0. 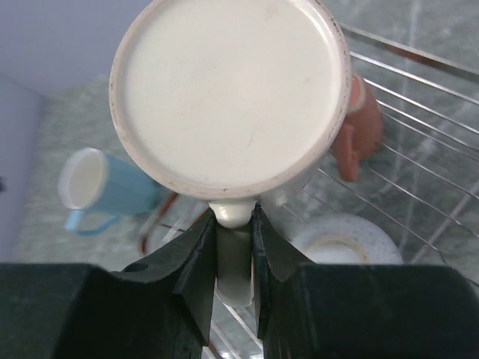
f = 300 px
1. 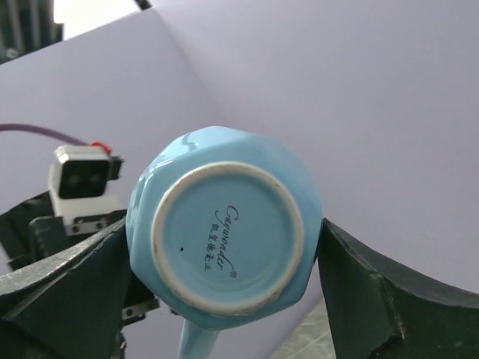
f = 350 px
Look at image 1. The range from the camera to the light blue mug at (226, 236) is 106 millimeters.
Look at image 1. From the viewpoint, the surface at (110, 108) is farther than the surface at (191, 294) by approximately 669 millimeters.
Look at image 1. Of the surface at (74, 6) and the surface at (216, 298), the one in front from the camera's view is the surface at (216, 298).
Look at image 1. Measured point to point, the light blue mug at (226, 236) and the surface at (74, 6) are 3107 millimeters apart.
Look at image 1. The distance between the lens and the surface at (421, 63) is 477 millimeters.
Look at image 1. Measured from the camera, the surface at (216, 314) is 106 millimeters away.
